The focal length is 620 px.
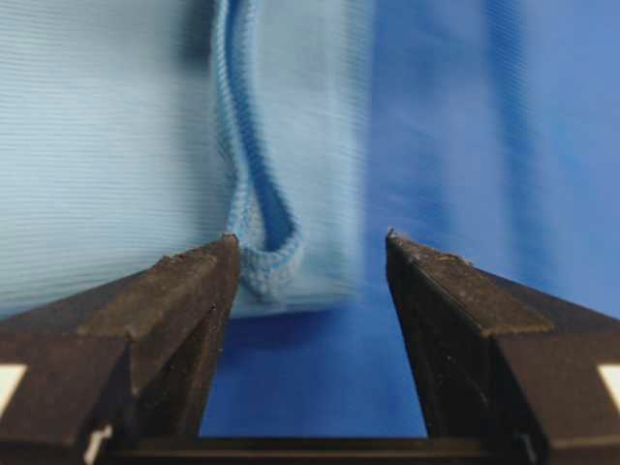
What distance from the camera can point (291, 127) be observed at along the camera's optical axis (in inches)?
7.20

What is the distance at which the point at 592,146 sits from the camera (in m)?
0.205

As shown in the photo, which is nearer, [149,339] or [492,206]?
[149,339]

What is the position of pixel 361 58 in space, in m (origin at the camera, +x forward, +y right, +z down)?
(0.209, 0.021, -0.058)

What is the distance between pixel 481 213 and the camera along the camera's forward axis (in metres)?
0.197

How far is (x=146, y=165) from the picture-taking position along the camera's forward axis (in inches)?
7.09

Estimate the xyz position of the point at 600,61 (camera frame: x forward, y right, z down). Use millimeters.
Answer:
(215, 106, -59)

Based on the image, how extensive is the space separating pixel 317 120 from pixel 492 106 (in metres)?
0.064

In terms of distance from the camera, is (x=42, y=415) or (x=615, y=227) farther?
(x=615, y=227)

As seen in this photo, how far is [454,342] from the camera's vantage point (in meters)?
0.105

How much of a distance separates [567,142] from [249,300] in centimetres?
11.9

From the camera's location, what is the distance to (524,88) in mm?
211

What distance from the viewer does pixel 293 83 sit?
0.187 metres

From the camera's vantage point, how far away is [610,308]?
7.44 inches

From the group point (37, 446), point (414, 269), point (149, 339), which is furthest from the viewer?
point (414, 269)

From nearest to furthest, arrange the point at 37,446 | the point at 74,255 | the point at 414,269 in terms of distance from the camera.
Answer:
1. the point at 37,446
2. the point at 414,269
3. the point at 74,255

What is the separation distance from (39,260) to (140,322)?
86 millimetres

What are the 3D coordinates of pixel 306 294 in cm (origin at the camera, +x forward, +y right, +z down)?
(17.5, 0.2, 1.9)

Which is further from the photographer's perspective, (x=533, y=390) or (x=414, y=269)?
(x=414, y=269)

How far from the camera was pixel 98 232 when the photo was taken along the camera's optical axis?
17.4 cm

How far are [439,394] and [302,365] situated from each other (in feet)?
0.208
